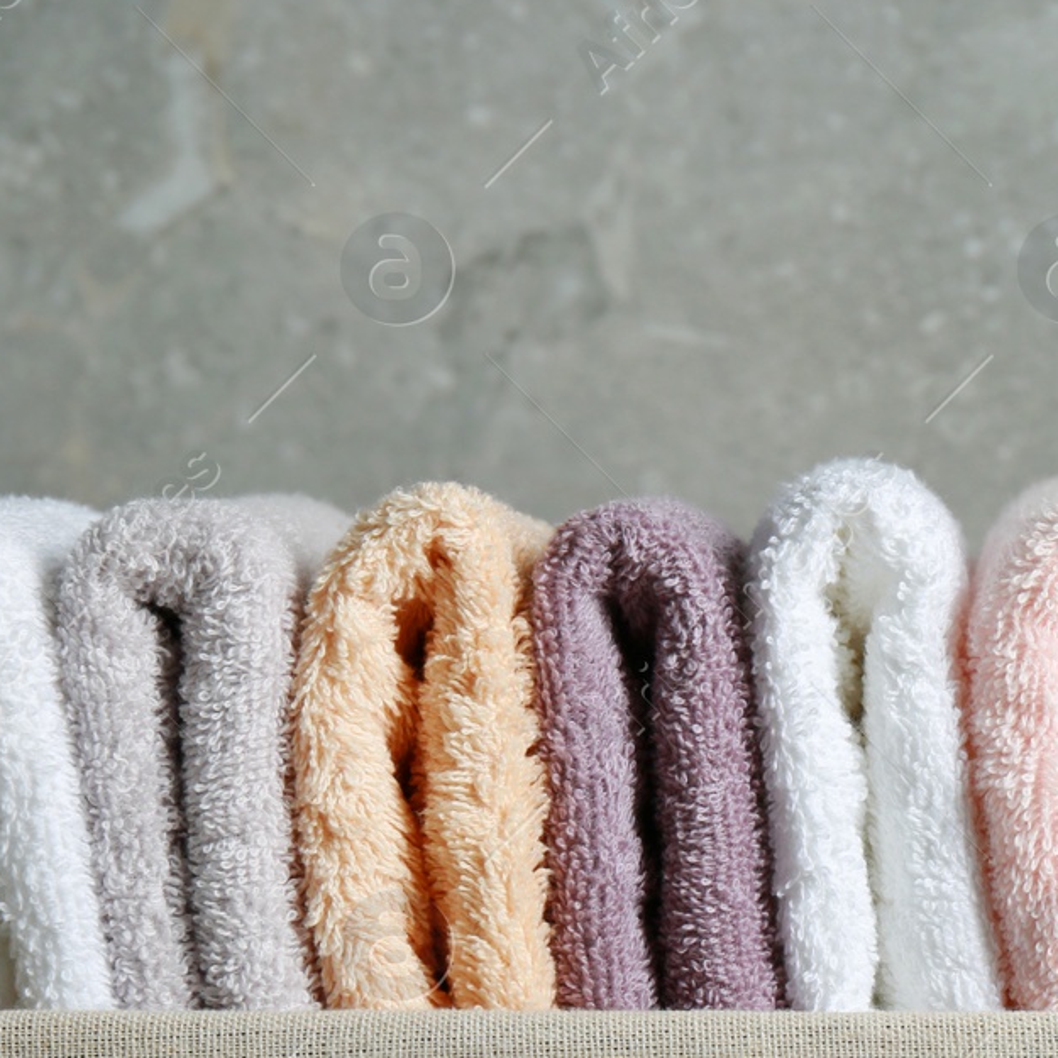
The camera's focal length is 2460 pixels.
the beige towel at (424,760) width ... 3.8cm.
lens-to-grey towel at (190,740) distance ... 39.1cm.
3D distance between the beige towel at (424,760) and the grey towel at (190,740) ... 3.7cm.
